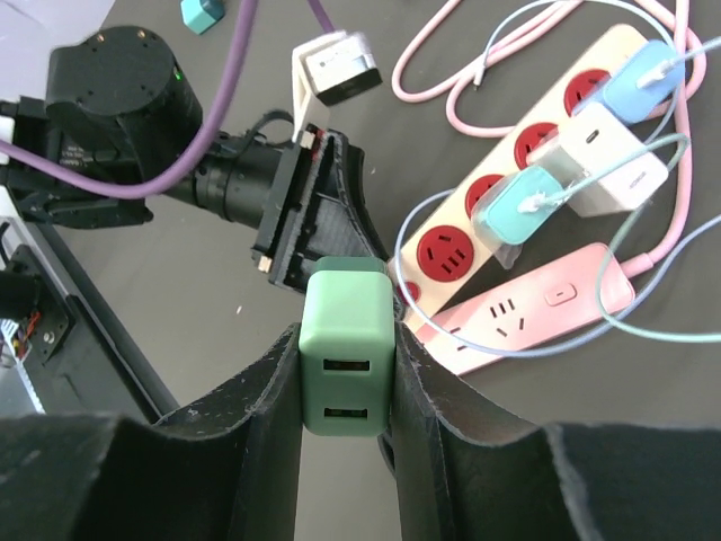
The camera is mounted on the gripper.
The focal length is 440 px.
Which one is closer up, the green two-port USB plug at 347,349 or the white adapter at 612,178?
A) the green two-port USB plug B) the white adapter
A)
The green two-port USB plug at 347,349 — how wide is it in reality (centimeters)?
2.6 cm
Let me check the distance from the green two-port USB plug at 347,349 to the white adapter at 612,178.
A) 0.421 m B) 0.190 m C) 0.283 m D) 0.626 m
B)
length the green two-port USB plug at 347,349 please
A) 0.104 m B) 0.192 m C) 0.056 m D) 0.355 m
C)
